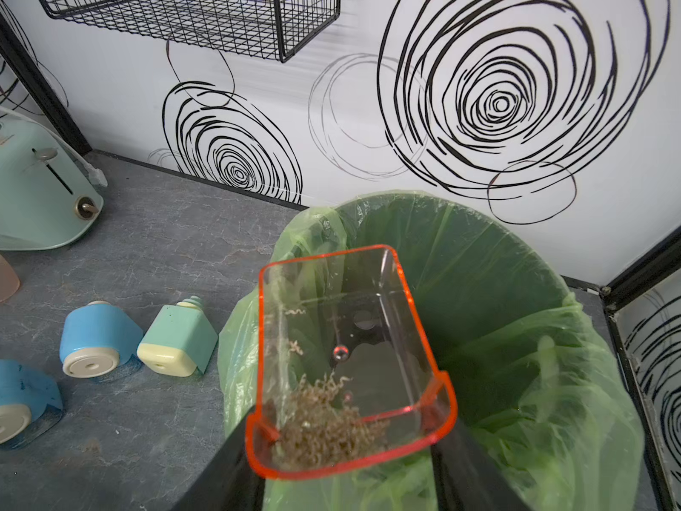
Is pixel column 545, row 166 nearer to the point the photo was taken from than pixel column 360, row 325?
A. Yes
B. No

B

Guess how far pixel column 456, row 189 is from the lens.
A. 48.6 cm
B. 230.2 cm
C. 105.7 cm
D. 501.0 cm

A

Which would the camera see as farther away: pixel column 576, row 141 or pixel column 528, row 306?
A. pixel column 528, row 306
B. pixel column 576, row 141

B

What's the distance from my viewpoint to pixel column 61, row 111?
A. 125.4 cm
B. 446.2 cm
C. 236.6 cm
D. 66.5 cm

D

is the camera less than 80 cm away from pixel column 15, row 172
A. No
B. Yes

B

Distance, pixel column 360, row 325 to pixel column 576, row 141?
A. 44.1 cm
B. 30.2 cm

A

